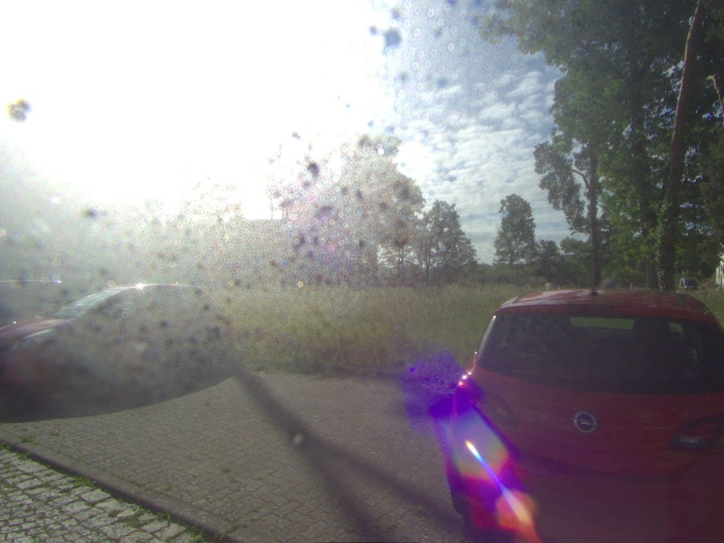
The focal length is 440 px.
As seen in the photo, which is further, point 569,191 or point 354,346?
point 569,191

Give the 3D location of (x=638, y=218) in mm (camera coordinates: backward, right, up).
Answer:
(-26193, 16296, 2980)

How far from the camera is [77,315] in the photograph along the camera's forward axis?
6.70 meters

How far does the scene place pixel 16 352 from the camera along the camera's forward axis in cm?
610

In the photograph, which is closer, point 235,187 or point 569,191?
point 569,191

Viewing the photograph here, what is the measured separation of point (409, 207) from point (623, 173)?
3007 cm

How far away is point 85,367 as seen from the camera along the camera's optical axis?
6.63 meters

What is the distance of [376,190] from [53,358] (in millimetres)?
49075

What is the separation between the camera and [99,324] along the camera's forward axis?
6853mm

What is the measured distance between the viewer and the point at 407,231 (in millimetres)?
54504

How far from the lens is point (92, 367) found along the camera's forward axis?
264 inches

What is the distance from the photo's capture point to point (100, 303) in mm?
6985

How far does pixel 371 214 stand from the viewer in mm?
57336

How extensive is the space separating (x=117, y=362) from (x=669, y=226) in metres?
22.8

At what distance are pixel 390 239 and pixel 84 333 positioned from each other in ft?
150

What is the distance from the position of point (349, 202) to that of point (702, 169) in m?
36.7

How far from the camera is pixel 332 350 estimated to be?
26.8 feet

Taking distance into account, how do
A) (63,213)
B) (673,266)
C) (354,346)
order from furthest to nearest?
1. (63,213)
2. (673,266)
3. (354,346)

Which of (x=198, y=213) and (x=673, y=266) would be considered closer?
(x=673, y=266)

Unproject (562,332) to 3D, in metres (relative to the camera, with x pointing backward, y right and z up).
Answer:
(-3.04, 1.37, -0.40)

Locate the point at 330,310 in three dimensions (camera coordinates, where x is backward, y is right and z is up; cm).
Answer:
(-875, -63, -75)

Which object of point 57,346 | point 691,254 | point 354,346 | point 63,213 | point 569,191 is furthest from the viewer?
point 63,213

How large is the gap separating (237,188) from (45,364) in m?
70.2
